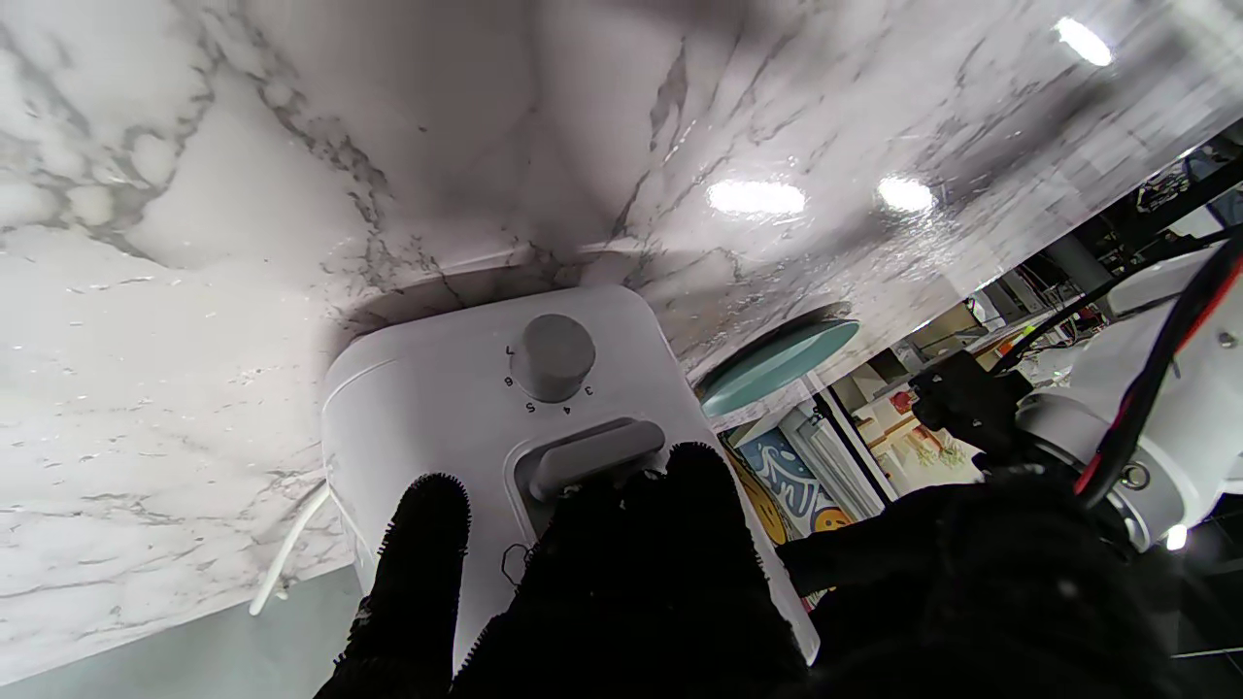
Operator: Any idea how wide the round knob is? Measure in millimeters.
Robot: about 23 millimeters
